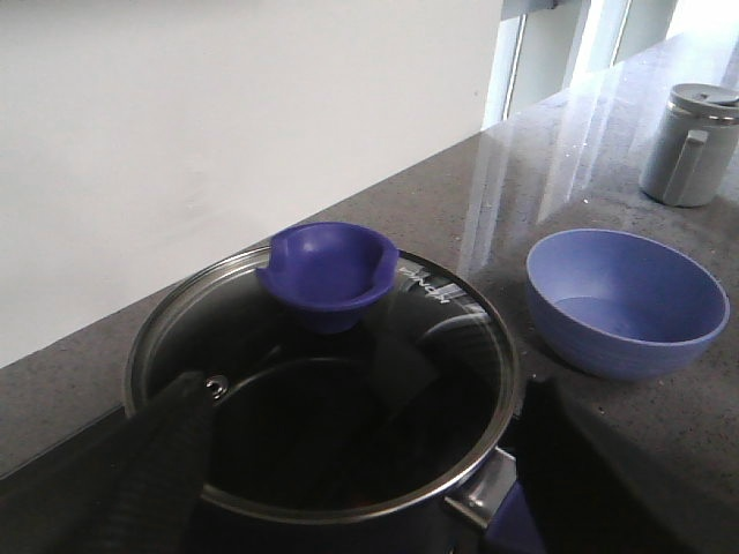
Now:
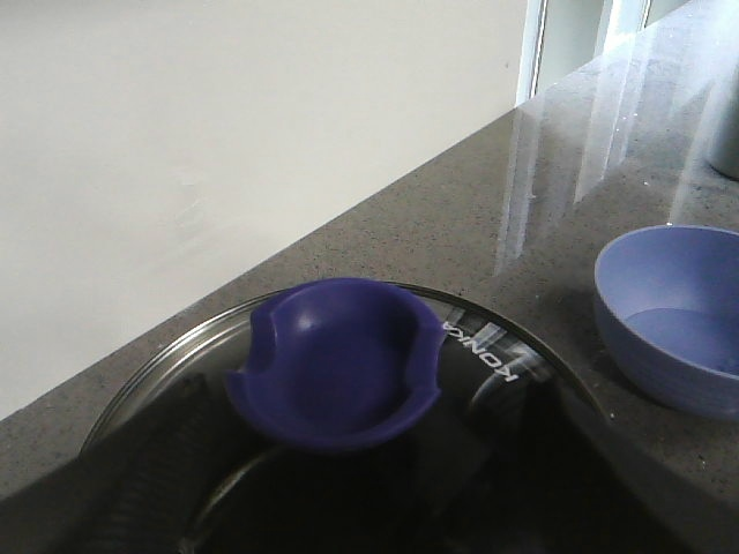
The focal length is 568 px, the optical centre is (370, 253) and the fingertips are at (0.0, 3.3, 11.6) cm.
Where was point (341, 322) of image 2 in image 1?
[332, 248]
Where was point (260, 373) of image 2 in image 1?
[278, 272]
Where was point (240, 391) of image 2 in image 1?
[267, 279]
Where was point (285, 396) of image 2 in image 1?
[294, 285]
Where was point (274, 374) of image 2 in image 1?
[287, 274]
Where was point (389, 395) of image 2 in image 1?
[360, 288]
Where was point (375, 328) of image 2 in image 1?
[354, 253]
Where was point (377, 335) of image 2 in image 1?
[355, 257]
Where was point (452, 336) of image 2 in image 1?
[415, 282]
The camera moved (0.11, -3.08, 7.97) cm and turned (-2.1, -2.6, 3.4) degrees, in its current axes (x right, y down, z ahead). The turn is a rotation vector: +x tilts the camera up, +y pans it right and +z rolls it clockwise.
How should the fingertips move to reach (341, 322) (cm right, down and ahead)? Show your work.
In image 1: (332, 248)
Lens distortion: small
Without the rotation = (332, 248) rotated by (2.1, 2.6, -3.4) degrees = (357, 229)
Parallax in y = 229 - 322 = -93 px
Pixels from centre = 229 - 253 = -24 px
Depth = (focal length · move down - pixels from centre · move ahead) / parallax = (568 · (-3.08) - (-24) · 7.97) / (-93) = (-1749.44 - (-191.28)) / (-93) = -1558.16 / (-93) = 16.8 cm
Right of the camera = (x - centre x) · depth / focal length = (341 - 370) · 16.8 / 568 = -0.9 cm
Down from the camera = (y - centre y) · depth / focal length = (322 - 253) · 16.8 / 568 = 2.0 cm
Offset = (right, down, depth) - fingertips = (-0.9, 2.0, 16.8) - (0.0, 3.3, 11.6) = (-0.9, -1.3, 5.2) cm
Is that point where the fingertips would close? no
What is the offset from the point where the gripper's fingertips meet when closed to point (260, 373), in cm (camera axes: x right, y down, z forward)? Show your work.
In image 1: (278, 272)
Lens distortion: small
Without the rotation = (278, 272) rotated by (2.1, 2.6, -3.4) degrees = (305, 256)
Parallax in y = 256 - 373 = -117 px
Pixels from centre = 256 - 253 = 3 px
Depth = (focal length · move down - pixels from centre · move ahead) / parallax = (568 · (-3.08) - 3 · 7.97) / (-117) = (-1749.44 - 23.91) / (-117) = -1773.35 / (-117) = 15.2 cm
Right of the camera = (x - centre x) · depth / focal length = (260 - 370) · 15.2 / 568 = -2.9 cm
Down from the camera = (y - centre y) · depth / focal length = (373 - 253) · 15.2 / 568 = 3.2 cm
Offset = (right, down, depth) - fingertips = (-2.9, 3.2, 15.2) - (0.0, 3.3, 11.6) = (-2.9, -0.1, 3.6) cm
Is that point where the fingertips would close? no
